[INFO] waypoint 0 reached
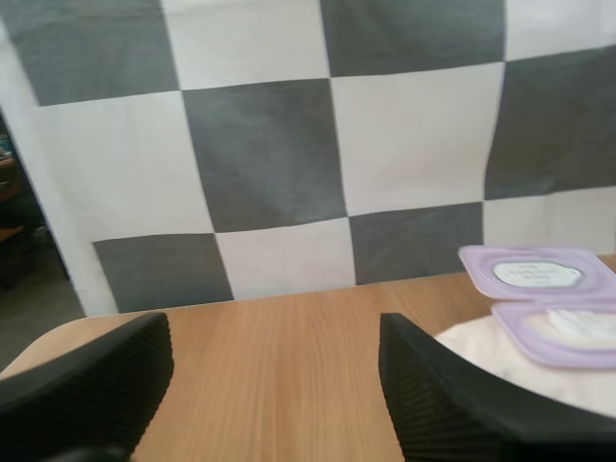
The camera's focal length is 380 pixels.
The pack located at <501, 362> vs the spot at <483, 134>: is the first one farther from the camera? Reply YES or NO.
NO
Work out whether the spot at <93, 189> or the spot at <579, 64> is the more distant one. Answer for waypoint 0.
spot at <93, 189>
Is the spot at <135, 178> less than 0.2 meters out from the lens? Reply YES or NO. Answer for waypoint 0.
NO
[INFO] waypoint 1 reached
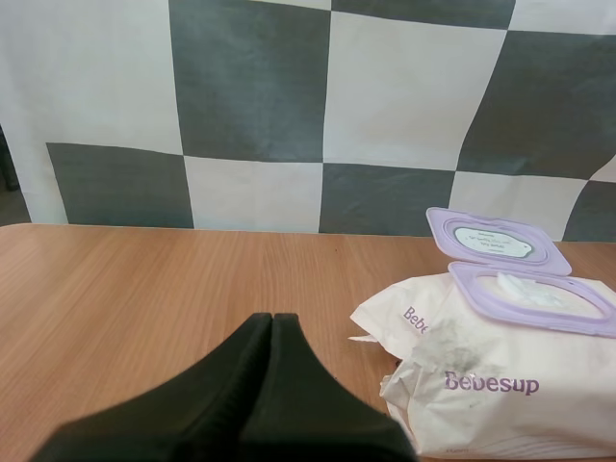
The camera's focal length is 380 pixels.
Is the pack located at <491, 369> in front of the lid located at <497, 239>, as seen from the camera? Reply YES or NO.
YES
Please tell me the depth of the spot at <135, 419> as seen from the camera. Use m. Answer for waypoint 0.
0.095
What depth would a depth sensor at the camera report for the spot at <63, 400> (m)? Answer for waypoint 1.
0.247
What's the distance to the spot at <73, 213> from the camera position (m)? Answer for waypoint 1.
0.446
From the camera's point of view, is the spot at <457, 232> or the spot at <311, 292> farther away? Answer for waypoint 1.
spot at <311, 292>
